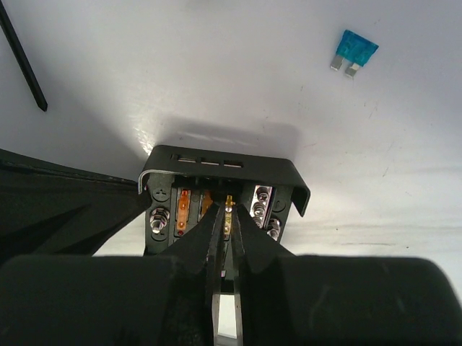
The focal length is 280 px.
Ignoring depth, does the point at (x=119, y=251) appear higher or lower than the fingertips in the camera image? lower
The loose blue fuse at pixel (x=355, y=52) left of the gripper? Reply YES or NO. NO
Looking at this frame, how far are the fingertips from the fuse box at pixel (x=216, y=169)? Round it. 2 centimetres
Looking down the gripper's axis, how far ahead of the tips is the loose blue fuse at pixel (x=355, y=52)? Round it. 6 centimetres
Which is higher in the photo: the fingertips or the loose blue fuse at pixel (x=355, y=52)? the loose blue fuse at pixel (x=355, y=52)
